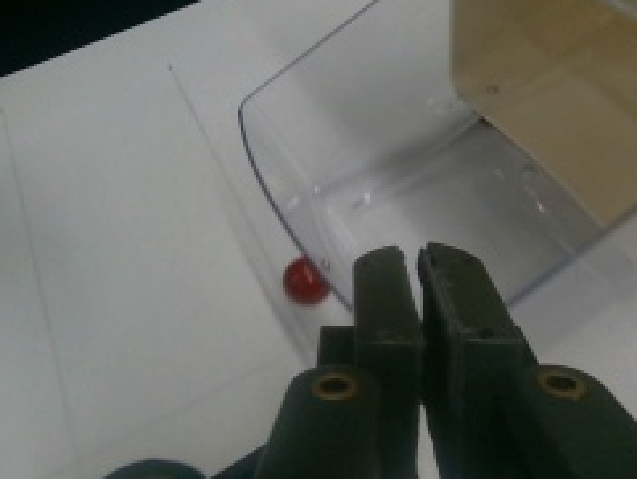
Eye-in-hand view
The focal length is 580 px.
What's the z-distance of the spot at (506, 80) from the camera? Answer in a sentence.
The estimated depth of the spot at (506, 80) from the camera is 252 mm.
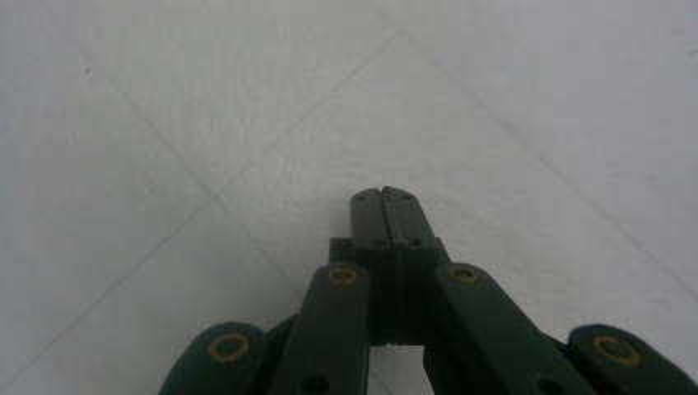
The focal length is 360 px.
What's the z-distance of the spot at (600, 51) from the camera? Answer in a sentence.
The estimated depth of the spot at (600, 51) from the camera is 130 mm.
